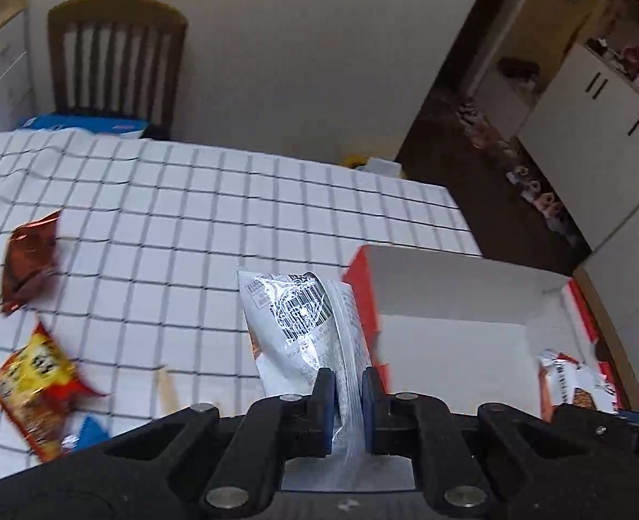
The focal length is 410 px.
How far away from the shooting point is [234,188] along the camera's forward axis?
507 mm

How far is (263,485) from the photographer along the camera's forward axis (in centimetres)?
6.2

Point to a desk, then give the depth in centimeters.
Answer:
[189, 222], 45.4 centimeters

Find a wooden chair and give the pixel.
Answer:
(115, 64)

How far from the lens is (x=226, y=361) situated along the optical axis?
0.364 meters

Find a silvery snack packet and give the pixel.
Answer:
(291,331)

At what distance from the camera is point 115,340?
1.125 ft

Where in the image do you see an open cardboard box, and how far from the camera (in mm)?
[455,294], 426 mm

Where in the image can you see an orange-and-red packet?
[34,391]

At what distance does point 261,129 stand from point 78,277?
3.290 ft

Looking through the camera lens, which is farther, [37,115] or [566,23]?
[566,23]

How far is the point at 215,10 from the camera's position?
927mm

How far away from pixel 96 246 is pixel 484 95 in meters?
2.947

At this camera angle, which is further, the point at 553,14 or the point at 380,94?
the point at 553,14

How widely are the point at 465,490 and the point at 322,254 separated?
0.425 metres

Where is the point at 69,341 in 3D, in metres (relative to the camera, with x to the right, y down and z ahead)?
(-0.239, 0.074, 0.327)

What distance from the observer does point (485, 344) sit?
45.8 centimetres

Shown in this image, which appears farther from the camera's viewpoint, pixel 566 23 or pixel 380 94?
pixel 566 23

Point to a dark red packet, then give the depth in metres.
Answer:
(30, 261), 0.312 metres

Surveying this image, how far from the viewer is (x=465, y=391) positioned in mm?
409

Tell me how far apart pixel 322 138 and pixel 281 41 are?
38.4cm

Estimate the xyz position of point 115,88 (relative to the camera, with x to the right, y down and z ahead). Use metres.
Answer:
(-0.601, -0.505, 1.004)

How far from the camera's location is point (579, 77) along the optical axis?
5.874ft
